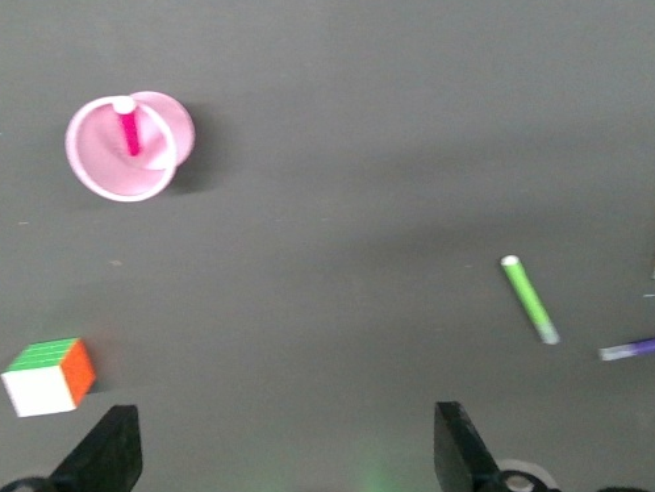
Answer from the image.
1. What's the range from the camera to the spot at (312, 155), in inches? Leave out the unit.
21.0
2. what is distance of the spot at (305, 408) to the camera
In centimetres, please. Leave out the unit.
65.4
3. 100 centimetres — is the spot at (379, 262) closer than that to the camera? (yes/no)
Yes
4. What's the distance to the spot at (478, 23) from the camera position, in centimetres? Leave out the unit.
49.3
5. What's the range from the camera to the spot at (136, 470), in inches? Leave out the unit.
5.8
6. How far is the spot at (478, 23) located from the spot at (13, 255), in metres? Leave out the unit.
0.550
